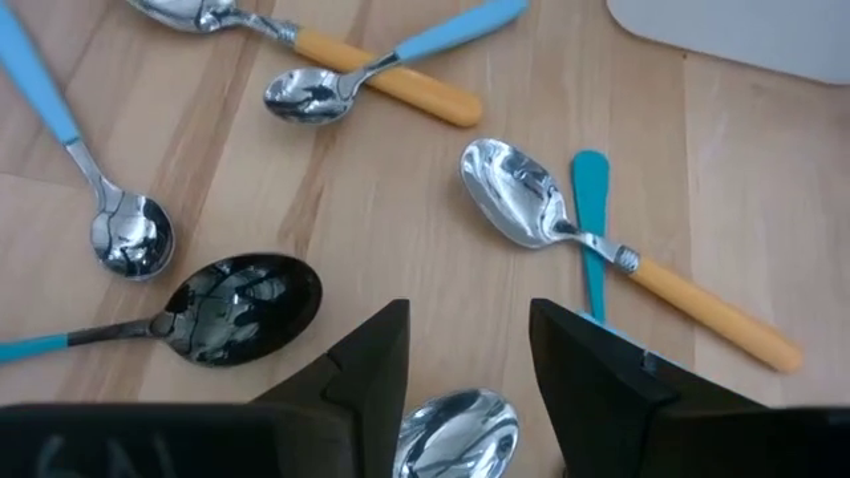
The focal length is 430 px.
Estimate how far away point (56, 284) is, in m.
0.166
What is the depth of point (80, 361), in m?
0.160
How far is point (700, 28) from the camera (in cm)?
24.3
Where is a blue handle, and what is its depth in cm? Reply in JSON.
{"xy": [36, 81], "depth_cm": 18.0}
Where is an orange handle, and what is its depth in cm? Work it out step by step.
Position in the image: (751, 333)
Opposite edges: (638, 268), (801, 364)
Apparent size = sqrt((801 - 638)^2 + (364 - 268)^2) = 189 px
Physical size: about 9.4 cm
Distance from the camera = focal length * physical size / apparent size = 430 * 9.4 / 189 = 21.4 cm
